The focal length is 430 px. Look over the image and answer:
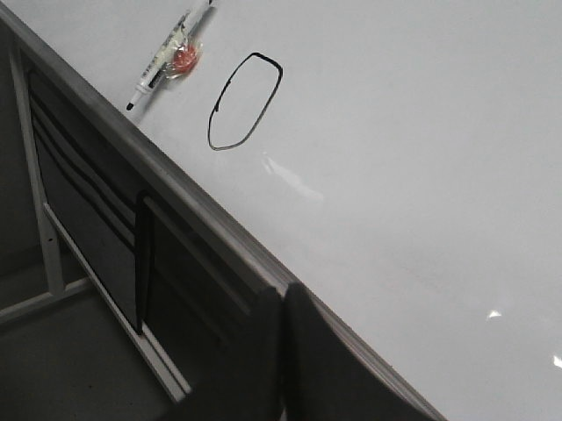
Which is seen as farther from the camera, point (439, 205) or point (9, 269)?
point (9, 269)

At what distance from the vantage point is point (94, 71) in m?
0.49

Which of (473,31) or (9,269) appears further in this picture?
(9,269)

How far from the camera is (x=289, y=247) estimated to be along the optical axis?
0.32 meters

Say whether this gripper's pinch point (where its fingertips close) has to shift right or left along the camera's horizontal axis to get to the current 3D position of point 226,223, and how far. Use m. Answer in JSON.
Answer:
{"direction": "left", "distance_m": 0.047}

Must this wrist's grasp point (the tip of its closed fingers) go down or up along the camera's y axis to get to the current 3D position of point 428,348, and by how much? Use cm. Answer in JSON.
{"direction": "down", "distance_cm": 5.6}

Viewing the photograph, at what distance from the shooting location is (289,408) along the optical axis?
0.10 metres

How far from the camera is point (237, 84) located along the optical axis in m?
0.38

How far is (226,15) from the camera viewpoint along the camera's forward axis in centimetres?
41.3

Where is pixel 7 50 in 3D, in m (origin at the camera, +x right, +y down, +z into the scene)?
(-0.484, -0.264, 0.757)

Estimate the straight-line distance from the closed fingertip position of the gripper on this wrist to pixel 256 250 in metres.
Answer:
0.21

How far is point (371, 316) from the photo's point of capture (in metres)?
0.28

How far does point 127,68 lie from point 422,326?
38.9 centimetres

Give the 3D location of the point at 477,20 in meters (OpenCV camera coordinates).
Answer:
(0.131, -0.123, 0.295)

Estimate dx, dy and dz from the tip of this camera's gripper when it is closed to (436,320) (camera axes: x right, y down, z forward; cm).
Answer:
(9.1, 4.0, 14.2)

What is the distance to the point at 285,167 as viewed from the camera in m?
0.34

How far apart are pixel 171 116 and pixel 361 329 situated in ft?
0.87

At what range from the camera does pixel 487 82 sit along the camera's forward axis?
279 millimetres

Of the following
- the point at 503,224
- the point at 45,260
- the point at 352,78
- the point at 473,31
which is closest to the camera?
the point at 503,224

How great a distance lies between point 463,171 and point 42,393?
3.783 ft

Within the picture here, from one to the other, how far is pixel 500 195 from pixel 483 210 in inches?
0.51

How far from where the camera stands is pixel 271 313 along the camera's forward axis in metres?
0.10

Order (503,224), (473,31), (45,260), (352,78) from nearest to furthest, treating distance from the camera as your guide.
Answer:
(503,224) → (473,31) → (352,78) → (45,260)

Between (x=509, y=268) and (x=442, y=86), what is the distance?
12.7 cm

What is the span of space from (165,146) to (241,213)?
117 mm

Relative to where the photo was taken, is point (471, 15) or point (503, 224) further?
point (471, 15)

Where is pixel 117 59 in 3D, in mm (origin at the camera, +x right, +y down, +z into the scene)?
(-184, -157, 478)
